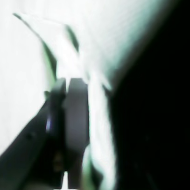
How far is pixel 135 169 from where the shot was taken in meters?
0.073

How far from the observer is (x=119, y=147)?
0.274 feet

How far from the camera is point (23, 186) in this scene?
62 mm

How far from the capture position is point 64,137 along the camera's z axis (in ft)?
0.299

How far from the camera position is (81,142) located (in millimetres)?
90

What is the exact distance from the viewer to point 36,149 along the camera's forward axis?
0.076 m

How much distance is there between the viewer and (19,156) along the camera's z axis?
0.073 metres

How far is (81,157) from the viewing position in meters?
0.091

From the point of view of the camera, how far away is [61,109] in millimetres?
95
